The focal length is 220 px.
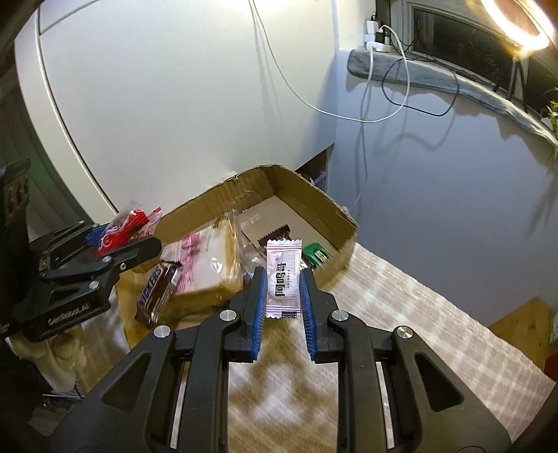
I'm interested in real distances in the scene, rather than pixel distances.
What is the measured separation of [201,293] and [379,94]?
0.592 m

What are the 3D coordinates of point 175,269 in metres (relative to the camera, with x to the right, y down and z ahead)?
(-0.105, 0.050, 0.193)

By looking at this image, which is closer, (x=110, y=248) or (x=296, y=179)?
(x=110, y=248)

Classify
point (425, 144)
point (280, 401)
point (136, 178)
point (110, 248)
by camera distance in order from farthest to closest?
point (425, 144) → point (136, 178) → point (280, 401) → point (110, 248)

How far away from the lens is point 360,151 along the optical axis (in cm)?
62.7

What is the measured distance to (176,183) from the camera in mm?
344

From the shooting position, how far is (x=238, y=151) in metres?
0.414

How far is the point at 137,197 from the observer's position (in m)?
0.296

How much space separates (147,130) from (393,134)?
58.0cm

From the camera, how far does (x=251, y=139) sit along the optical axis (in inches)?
16.73

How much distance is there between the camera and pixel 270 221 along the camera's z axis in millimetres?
299

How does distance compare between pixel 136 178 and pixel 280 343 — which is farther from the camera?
pixel 136 178

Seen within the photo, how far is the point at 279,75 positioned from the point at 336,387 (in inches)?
20.54

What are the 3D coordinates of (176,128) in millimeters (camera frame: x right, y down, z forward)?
(-167, -147, 293)

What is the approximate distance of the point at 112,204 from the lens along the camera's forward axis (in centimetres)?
26.2

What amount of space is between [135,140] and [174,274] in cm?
21.2

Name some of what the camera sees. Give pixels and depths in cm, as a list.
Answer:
- pale pink sachet [283, 278]: 11.9 cm

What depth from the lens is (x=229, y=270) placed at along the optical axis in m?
0.190
